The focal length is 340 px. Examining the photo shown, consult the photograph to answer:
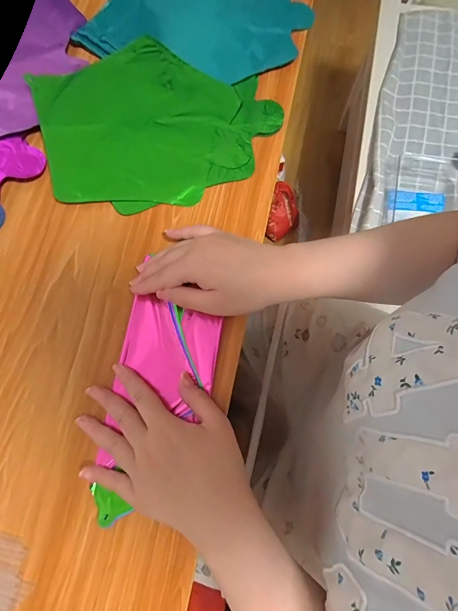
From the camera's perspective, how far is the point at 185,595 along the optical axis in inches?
11.31

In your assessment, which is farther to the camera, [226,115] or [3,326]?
[226,115]

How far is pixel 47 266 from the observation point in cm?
37.5

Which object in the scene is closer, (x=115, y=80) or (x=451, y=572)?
(x=451, y=572)

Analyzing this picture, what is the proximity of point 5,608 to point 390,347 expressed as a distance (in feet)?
1.253

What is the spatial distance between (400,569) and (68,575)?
26.9 centimetres

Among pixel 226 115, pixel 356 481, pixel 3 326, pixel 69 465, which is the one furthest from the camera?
pixel 226 115

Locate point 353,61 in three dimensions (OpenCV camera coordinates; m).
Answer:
(0.504, -0.983, 1.378)

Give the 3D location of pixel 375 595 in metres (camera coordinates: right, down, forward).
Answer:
(0.091, 0.180, 0.211)

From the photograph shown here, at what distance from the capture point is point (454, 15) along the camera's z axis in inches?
36.09

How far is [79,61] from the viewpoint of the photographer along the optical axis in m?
0.430

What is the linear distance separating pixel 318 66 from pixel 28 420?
164.9cm

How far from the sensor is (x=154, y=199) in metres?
0.387

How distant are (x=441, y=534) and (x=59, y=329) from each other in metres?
0.353

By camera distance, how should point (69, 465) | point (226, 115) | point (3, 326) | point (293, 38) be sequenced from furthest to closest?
point (293, 38) → point (226, 115) → point (3, 326) → point (69, 465)

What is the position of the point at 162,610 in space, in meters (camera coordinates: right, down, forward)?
(-0.055, 0.254, 0.285)

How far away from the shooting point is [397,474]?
8.67 inches

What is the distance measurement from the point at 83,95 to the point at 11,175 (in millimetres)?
132

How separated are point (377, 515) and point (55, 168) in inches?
17.87

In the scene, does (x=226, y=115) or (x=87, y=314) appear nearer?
(x=87, y=314)

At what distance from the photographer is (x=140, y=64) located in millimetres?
429

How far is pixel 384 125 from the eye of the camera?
31.09 inches

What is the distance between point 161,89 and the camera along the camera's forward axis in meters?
0.420
